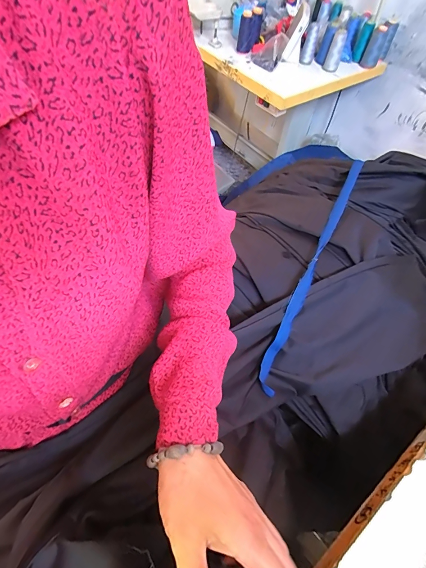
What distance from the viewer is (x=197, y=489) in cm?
22.3

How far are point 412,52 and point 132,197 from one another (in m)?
1.401

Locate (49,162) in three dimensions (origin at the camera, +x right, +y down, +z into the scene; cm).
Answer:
(-8.7, -6.4, 16.2)

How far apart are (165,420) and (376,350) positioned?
0.391 meters

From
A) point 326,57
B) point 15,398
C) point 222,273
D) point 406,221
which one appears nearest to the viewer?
point 15,398

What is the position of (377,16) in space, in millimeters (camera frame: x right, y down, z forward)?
(610, -994, 1136)

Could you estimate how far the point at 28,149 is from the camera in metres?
0.153

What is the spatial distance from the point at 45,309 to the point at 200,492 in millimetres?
169

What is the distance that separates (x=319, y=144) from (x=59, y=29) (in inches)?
60.48

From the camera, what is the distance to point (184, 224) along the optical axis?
11.25 inches

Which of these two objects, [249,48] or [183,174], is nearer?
[183,174]

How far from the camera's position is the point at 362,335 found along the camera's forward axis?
50.6cm

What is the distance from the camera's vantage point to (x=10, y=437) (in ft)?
1.251

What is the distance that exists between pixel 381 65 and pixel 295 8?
489 mm

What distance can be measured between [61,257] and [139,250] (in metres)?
0.062

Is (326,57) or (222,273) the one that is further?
(326,57)

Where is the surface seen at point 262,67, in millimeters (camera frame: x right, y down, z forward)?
(171, -751, 1058)

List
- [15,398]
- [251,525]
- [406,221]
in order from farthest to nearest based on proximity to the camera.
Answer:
[406,221]
[15,398]
[251,525]

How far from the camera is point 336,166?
0.674 metres

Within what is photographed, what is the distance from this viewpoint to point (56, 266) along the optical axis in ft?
0.633

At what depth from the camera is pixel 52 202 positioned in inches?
6.85

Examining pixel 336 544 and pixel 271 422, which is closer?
pixel 336 544

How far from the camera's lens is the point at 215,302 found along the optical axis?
31.0cm
